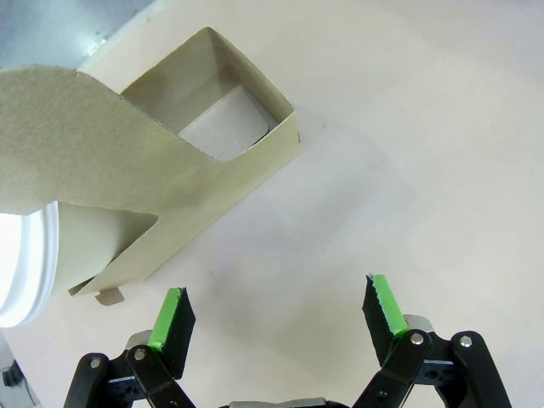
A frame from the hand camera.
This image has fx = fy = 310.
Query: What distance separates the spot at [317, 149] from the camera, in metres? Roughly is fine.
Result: 0.24 m.
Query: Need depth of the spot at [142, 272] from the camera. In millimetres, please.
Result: 231 mm.
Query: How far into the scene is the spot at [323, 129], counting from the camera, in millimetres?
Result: 244 mm.
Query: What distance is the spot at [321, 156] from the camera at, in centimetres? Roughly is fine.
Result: 24 cm.
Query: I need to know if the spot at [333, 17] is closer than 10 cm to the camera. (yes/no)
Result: No.
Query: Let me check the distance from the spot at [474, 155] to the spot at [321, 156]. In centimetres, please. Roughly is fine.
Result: 14 cm.
